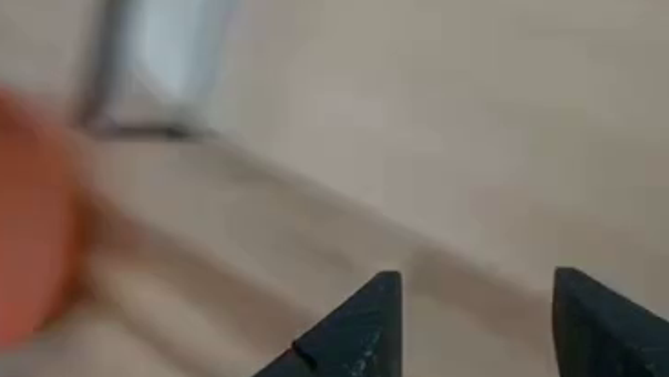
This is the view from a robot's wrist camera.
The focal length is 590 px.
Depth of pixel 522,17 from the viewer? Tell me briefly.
Somewhere near 14.4 cm.
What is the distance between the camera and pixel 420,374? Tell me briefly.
It's about 32.4 cm away.
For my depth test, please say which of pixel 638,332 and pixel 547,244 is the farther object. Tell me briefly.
Pixel 547,244 lies farther out.
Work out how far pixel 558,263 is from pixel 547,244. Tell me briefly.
Somewhere around 0.5 cm.
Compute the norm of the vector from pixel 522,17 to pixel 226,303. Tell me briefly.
I'd say 30.3 cm.
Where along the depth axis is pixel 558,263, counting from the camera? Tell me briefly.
About 14.0 cm.
